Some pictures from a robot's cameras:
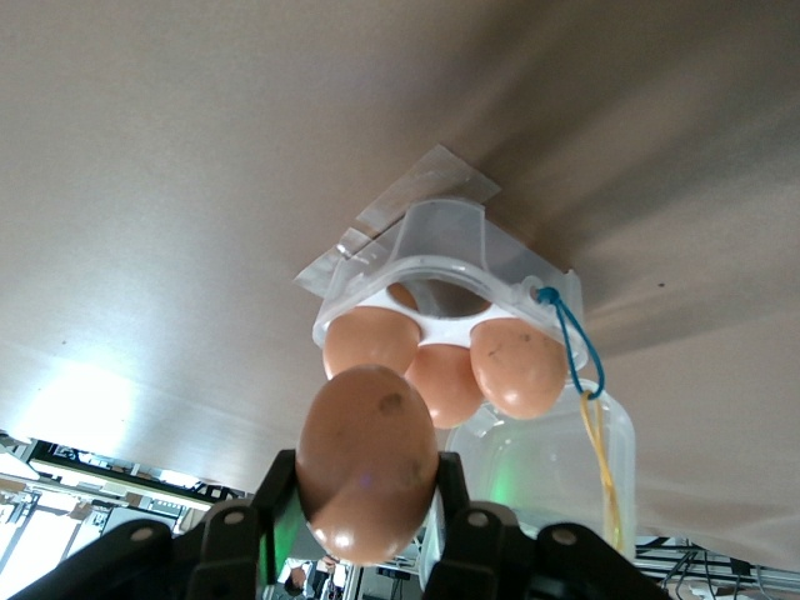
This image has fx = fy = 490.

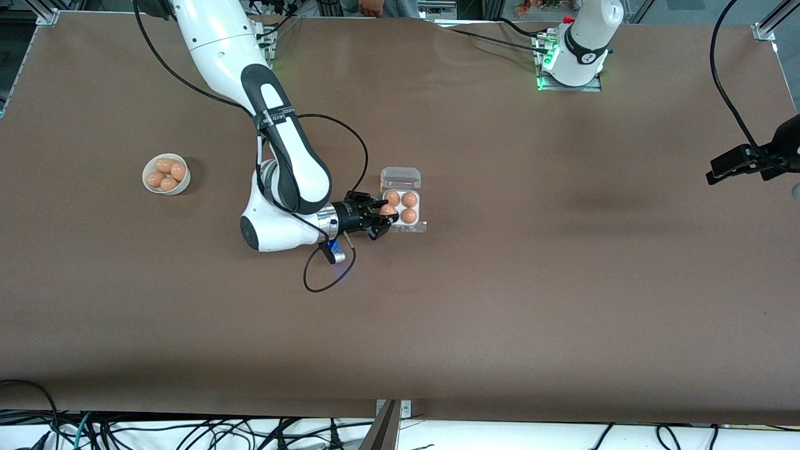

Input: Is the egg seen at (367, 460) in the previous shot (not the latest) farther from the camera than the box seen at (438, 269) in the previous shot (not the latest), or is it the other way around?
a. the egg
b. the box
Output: b
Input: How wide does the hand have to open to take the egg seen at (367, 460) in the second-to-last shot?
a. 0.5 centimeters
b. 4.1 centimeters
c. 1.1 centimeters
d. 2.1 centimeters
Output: b
